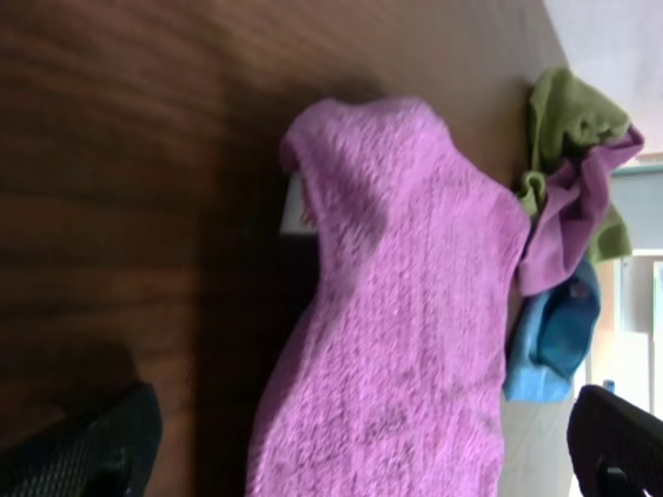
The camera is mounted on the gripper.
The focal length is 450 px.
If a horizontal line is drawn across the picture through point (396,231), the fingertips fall below it.
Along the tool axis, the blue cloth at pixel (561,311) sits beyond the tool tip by 328mm.
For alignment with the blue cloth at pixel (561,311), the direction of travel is right.
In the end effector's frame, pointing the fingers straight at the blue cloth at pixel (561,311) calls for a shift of 213mm to the right and 197mm down.
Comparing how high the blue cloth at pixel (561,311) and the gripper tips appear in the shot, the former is higher.
